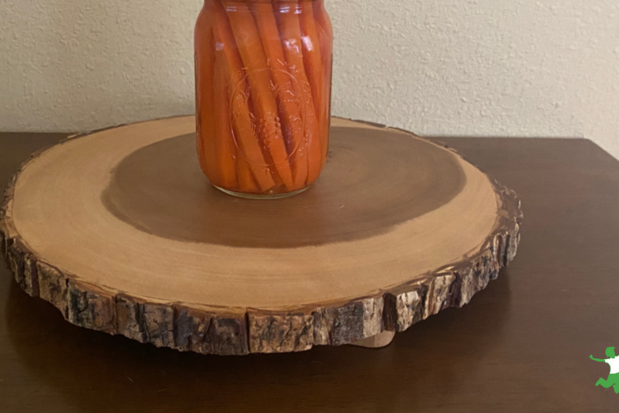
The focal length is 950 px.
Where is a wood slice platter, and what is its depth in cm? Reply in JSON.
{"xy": [252, 251], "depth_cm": 49.6}
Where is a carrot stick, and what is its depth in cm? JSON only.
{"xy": [260, 88], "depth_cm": 53.5}
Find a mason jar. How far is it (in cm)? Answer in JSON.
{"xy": [263, 72], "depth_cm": 53.3}
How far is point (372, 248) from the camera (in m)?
0.50
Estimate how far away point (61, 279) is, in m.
0.47
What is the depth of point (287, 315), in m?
0.45
